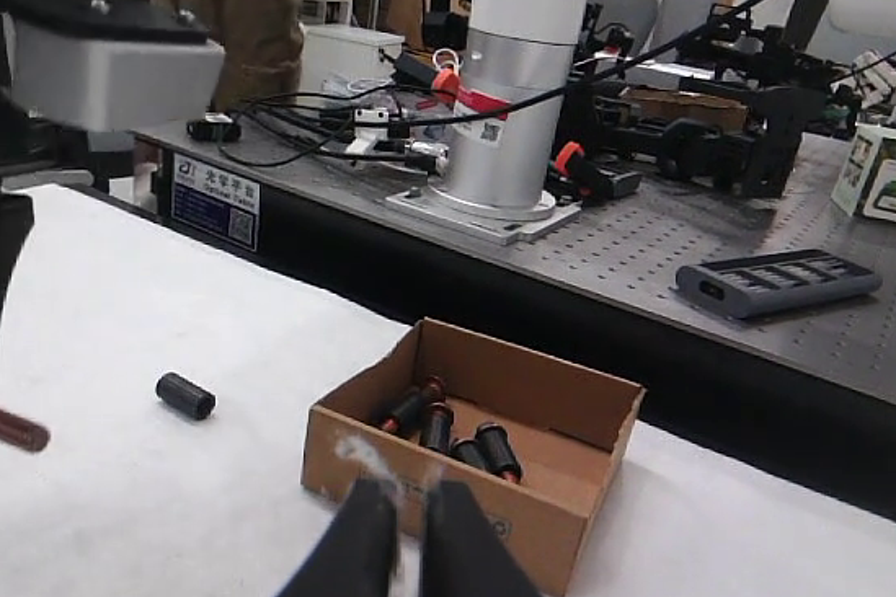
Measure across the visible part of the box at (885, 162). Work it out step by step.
Real size ≈ 9.8 cm
Endpoints: (876, 217), (891, 129)
Apparent size = sqrt((891 - 876)^2 + (217 - 129)^2) = 89 px
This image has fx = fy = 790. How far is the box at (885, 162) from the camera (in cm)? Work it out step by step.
Depth = focal length * real size / apparent size = 790 * 9.8 / 89 = 87.0 cm
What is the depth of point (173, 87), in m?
0.198
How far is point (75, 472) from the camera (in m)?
0.413
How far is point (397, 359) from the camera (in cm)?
50.0
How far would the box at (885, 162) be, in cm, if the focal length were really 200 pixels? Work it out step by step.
Depth = focal length * real size / apparent size = 200 * 9.8 / 89 = 22.0 cm
